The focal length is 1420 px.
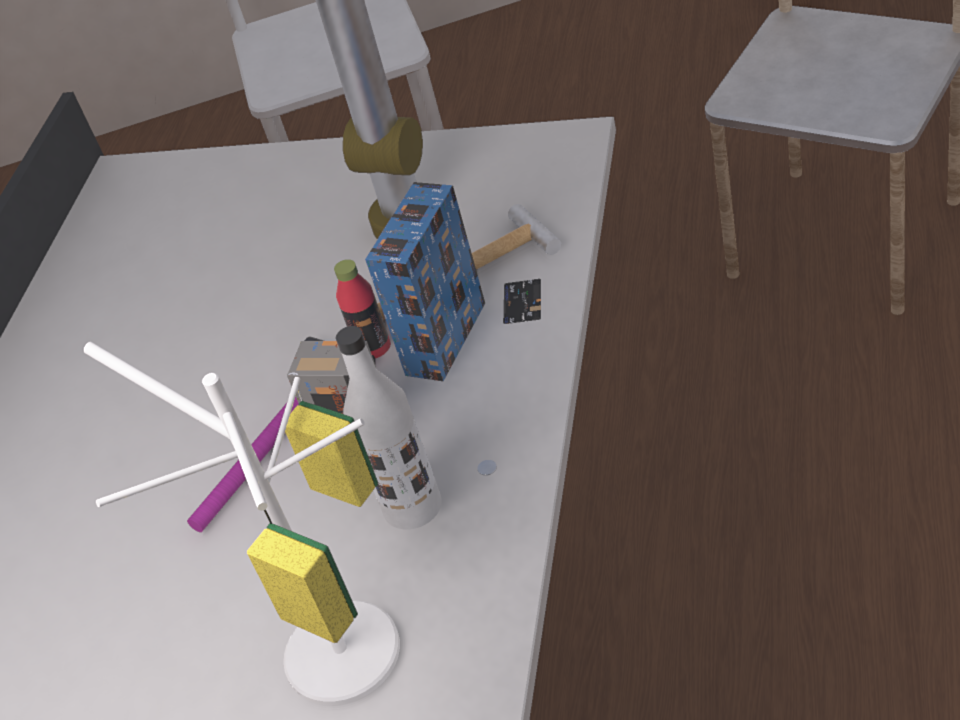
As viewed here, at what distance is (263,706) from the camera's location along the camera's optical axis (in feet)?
5.296

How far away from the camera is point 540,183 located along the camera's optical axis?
2.197 m

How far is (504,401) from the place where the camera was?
1879 mm

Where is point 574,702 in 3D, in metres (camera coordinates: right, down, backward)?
(0.169, 0.611, -2.527)

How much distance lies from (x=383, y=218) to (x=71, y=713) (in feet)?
2.847

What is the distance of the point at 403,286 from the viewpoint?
1.815 meters

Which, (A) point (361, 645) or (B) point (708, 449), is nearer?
(A) point (361, 645)

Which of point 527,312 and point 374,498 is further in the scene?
point 527,312

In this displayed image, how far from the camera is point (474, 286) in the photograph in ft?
6.503

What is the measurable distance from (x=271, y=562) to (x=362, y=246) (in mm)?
1007

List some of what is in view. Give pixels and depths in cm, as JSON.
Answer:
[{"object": "sponge", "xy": [335, 461], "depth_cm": 149.6}]

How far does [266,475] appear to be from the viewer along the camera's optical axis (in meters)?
1.418

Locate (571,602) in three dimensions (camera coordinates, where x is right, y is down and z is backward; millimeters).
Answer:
(173, 459, -2681)

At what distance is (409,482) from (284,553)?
1.550ft

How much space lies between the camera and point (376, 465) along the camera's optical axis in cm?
167.6

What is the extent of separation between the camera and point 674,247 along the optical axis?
3.337 m

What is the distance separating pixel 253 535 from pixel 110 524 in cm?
21.0

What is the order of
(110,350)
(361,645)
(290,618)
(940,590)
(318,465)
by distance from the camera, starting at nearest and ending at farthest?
(290,618)
(318,465)
(361,645)
(110,350)
(940,590)
